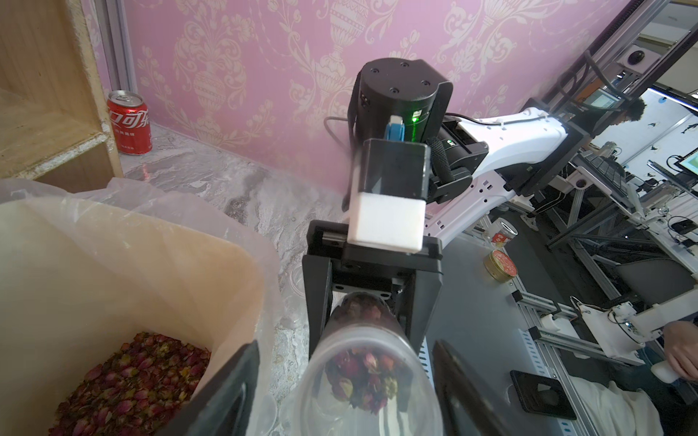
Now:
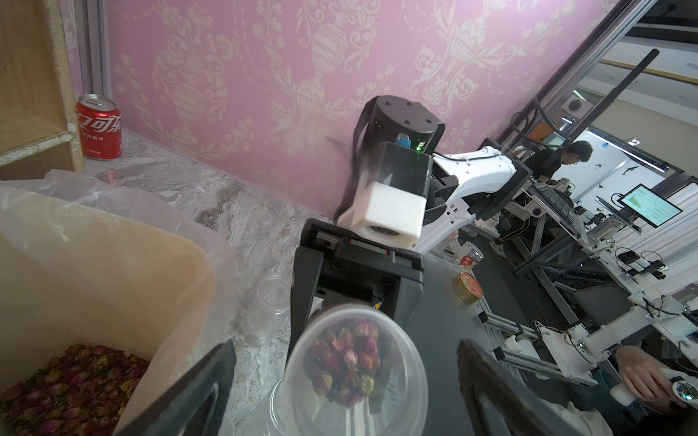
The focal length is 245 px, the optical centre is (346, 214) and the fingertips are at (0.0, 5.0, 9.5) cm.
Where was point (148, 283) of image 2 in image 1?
[194, 281]
